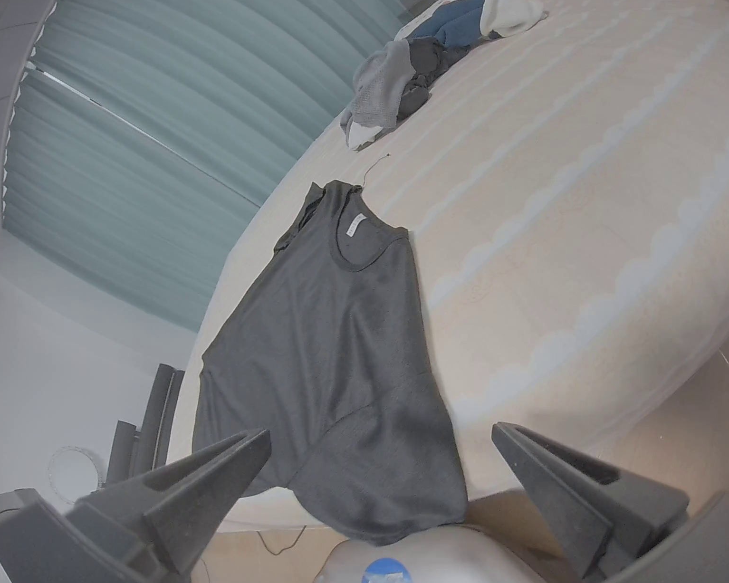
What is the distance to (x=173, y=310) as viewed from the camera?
2118 millimetres

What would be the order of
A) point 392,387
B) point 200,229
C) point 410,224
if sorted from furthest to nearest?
point 200,229
point 410,224
point 392,387

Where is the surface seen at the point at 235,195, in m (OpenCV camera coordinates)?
(-0.910, -0.682, 1.576)

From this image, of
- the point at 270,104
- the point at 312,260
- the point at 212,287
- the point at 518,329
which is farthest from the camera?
the point at 212,287

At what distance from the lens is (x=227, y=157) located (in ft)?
4.590

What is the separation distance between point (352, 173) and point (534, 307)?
0.388m

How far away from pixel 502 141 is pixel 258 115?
163.6 centimetres

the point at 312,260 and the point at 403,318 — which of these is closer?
the point at 403,318

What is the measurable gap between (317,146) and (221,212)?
109.1 cm

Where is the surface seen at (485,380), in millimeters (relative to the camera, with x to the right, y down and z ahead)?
(65, 47, 117)

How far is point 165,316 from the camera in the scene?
214.2 cm

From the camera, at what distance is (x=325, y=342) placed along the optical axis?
8.87 inches

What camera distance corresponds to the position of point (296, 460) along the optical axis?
179 mm

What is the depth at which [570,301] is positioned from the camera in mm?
101

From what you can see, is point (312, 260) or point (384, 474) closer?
point (384, 474)

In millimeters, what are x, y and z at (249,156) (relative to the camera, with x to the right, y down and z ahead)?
(-752, -886, 1427)

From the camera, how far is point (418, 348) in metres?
0.149

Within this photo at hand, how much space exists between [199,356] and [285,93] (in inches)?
58.53

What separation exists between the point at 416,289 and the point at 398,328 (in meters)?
0.032

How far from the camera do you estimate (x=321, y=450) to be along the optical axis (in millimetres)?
162

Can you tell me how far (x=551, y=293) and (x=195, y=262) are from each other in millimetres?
2330

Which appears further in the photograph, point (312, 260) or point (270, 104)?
point (270, 104)

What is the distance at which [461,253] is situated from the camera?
0.167 m
